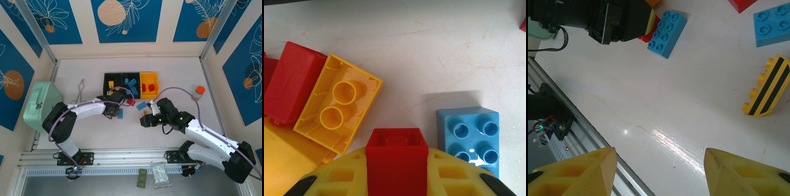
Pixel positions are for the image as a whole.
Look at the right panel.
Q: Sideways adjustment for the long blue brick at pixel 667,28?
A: 10 mm to the right
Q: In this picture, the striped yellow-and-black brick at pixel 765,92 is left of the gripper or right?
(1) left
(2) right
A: 2
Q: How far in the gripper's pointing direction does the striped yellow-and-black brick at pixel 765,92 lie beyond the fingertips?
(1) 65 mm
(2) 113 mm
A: 1
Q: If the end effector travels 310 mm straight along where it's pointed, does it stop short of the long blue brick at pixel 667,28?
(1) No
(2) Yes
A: 1
